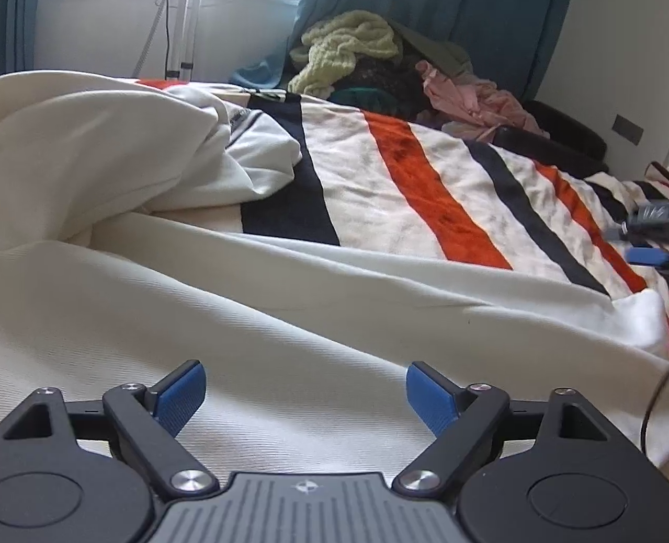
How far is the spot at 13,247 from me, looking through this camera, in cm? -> ~18.2cm.
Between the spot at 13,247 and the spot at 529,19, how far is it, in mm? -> ~2295mm.
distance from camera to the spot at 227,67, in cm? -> ~146.3cm.
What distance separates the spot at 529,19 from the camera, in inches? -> ~62.1in.
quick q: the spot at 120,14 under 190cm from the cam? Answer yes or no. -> Yes.
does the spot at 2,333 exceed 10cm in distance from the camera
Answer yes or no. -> Yes.
